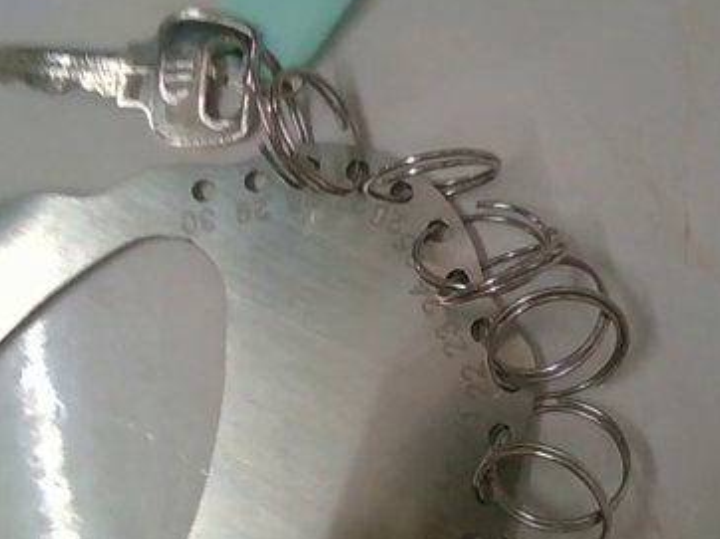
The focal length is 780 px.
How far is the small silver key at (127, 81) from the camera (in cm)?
14.9
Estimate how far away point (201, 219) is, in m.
0.14
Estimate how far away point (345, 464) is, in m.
0.13
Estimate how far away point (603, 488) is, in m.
0.13
